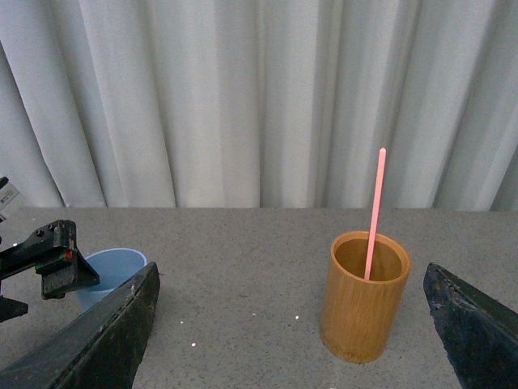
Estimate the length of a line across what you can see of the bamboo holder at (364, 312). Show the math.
Actual span ~ 7.4 cm
Opposite edges: (325, 292), (398, 302)
Span in pixels = sqrt((398 - 325)**2 + (302 - 292)**2) = 74 px
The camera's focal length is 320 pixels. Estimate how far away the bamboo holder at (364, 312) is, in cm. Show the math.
Depth = focal length * actual span / span in pixels = 320 * 7.4 / 74 = 32.0 cm
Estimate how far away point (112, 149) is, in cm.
59.5
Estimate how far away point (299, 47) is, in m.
0.507
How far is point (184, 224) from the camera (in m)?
0.603
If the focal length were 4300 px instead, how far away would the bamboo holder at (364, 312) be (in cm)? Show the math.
Depth = focal length * actual span / span in pixels = 4300 * 7.4 / 74 = 430.0 cm
